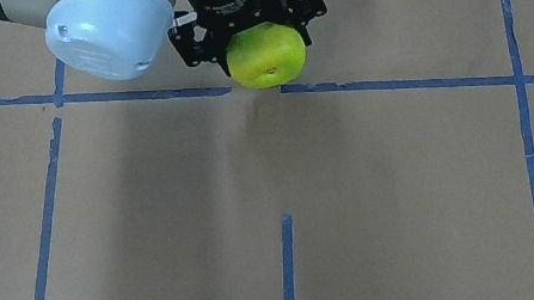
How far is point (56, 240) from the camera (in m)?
0.83
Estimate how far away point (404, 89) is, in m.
0.87
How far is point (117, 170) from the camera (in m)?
0.86
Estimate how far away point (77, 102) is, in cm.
89.6
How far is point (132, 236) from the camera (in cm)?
82.8
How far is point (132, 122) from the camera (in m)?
0.88
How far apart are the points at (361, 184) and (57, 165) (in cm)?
31.2
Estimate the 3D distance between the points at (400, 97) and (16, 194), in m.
0.41
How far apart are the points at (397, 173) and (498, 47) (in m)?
0.18
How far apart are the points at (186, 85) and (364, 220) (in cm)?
23.9
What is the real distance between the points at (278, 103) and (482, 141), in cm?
21.1
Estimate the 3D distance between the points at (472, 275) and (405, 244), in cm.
6.9
